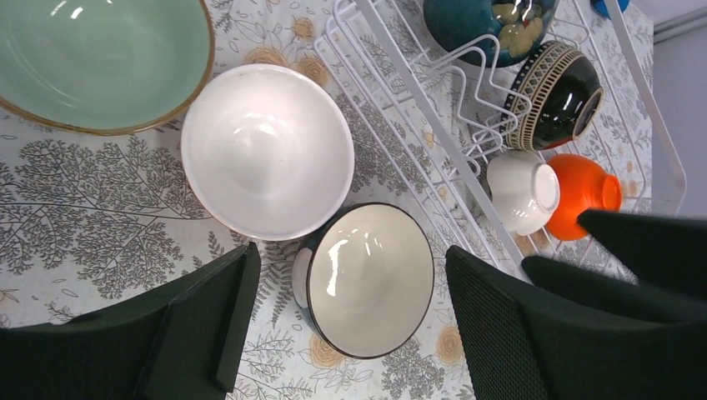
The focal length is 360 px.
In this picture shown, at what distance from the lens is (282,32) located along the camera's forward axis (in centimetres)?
30.3

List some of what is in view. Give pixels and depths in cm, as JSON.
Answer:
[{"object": "cream bowl", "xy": [367, 279], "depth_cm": 31.4}, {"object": "small white bowl", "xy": [521, 191], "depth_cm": 36.4}, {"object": "blue patterned bowl", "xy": [488, 26], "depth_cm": 30.2}, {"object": "pale green bowl", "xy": [100, 57], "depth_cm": 23.3}, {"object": "dark brown bowl", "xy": [555, 92], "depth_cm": 32.4}, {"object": "orange bowl", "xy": [583, 191], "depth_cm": 40.8}]

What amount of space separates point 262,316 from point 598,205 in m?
0.38

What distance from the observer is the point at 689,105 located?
2.214 ft

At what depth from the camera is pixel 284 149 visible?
283mm

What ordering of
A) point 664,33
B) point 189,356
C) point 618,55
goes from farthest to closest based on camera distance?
point 664,33
point 618,55
point 189,356

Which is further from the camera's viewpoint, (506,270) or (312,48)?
(506,270)

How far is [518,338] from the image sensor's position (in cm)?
8.1

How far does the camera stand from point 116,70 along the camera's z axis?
23.7cm

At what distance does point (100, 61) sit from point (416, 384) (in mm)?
379

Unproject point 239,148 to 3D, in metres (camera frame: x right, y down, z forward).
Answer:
(-0.088, -0.042, 0.273)

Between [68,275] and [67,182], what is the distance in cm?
5.8

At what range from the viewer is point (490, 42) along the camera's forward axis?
0.31 m

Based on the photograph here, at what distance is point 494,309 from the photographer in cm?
9.5

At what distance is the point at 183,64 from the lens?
0.22m

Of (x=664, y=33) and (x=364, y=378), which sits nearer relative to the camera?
(x=364, y=378)

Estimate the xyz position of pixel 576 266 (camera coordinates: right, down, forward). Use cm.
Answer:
(10.3, 2.9, 16.6)

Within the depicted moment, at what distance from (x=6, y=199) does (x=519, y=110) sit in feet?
1.29
